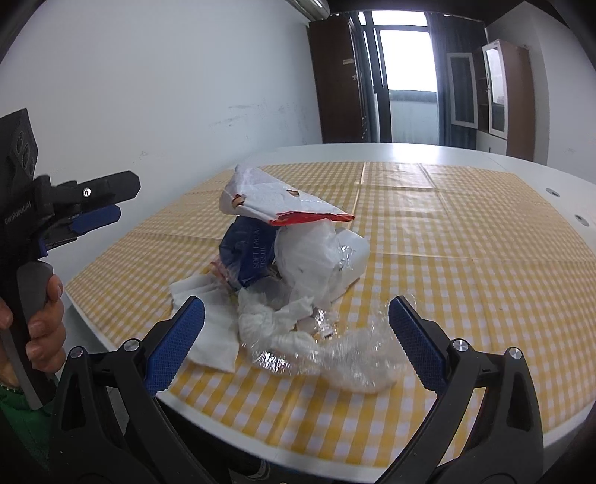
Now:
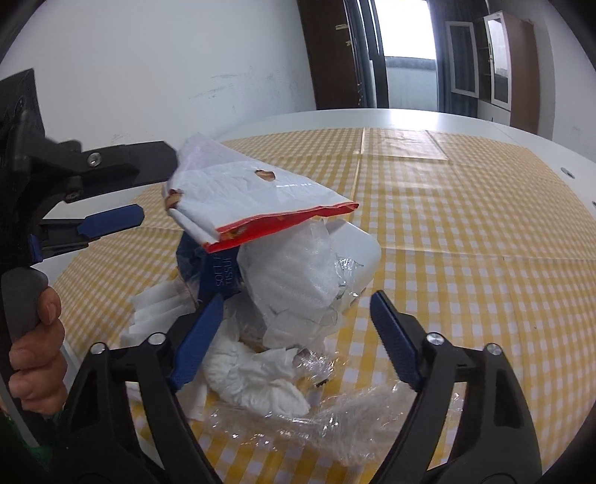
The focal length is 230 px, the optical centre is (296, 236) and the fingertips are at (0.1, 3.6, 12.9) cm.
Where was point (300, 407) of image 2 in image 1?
[314, 346]
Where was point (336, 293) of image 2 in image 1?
[338, 263]
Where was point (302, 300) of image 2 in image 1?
[318, 263]
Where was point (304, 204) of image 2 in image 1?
[319, 211]
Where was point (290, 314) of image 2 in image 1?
[310, 272]
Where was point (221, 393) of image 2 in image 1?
[254, 341]
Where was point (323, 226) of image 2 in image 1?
[331, 225]
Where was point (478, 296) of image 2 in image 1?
[448, 285]
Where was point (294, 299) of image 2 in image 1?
[313, 263]
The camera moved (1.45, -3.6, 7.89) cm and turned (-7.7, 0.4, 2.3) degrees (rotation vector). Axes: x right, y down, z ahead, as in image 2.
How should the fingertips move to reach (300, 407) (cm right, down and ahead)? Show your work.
Match in image 1: (314, 346)
Lens distortion: too large to triangulate
Estimated depth ≈ 11.1 cm
Right of the camera ≈ 0.3 cm
Down from the camera ≈ 10.4 cm
From the fingertips = (right, down, depth) - fingertips = (0.3, 10.4, 11.1) - (0.1, 3.6, 12.9) = (0.2, 6.8, -1.8) cm
Would closing now pinch that exact spot? no
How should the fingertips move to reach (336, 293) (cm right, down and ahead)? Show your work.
Match in image 1: (338, 263)
Lens distortion: small
Without the rotation = (338, 263) rotated by (7.7, -0.4, -2.3) degrees = (337, 230)
Disparity in y = 230 - 293 = -63 px
Pixels from centre = 230 - 236 = -6 px
Depth = (focal length × move down - pixels from centre × move ahead) / disparity = (230 × (-3.6) - (-6) × 7.89) / (-63) = (-828 - (-47.34)) / (-63) = -780.66 / (-63) = 12.4 cm
Right of the camera = (x - centre x) × depth / focal length = (336 - 296) × 12.4 / 230 = 2.2 cm
Down from the camera = (y - centre y) × depth / focal length = (293 - 236) × 12.4 / 230 = 3.1 cm
From the fingertips = (right, down, depth) - fingertips = (2.2, 3.1, 12.4) - (0.1, 3.6, 12.9) = (2.1, -0.5, -0.5) cm
Would closing now pinch that exact spot? maybe
